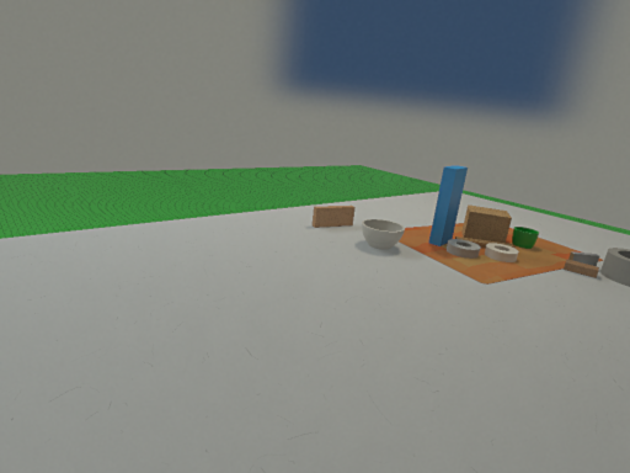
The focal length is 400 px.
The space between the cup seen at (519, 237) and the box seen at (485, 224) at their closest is 0.018 m.
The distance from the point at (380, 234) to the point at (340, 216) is 0.171 m.
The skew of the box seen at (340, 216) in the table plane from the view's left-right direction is 27 degrees.
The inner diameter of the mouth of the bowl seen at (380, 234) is 0.082 m.
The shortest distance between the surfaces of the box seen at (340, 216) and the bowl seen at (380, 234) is 0.091 m.
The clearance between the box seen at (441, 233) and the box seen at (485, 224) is 0.037 m.
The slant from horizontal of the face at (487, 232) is 90 degrees.
